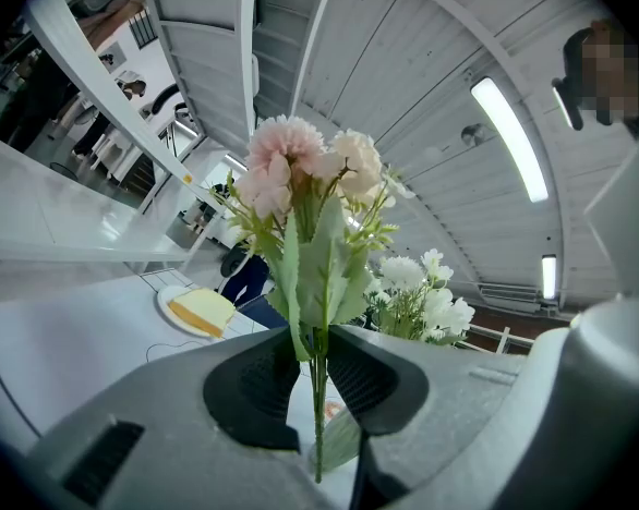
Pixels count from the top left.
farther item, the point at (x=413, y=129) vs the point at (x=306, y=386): point at (x=413, y=129)
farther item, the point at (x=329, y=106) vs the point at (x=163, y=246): point at (x=329, y=106)
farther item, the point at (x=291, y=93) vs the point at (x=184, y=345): point at (x=291, y=93)
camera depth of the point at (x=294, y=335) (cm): 9.6
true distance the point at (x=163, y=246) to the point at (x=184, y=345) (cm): 97.7
